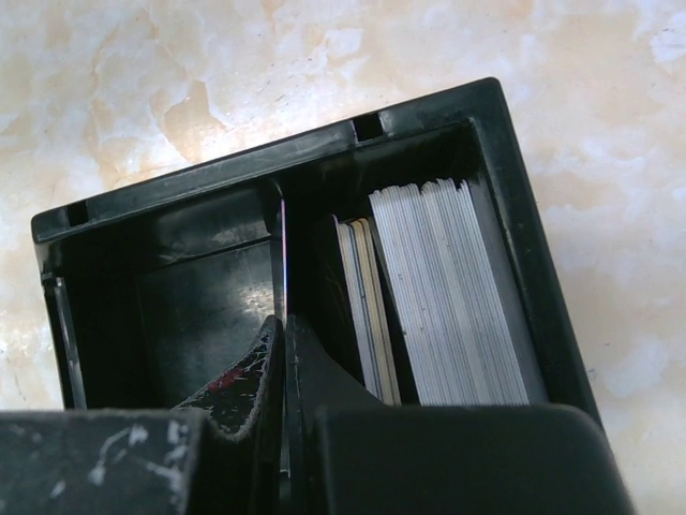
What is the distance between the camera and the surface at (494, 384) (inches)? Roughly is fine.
about 5 inches
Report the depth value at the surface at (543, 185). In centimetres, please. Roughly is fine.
about 19 centimetres
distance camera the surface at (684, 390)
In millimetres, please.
about 181 millimetres
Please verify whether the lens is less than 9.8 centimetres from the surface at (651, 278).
no
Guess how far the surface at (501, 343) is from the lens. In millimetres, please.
about 136 millimetres
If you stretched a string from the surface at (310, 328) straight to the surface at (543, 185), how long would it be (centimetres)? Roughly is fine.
about 12 centimetres
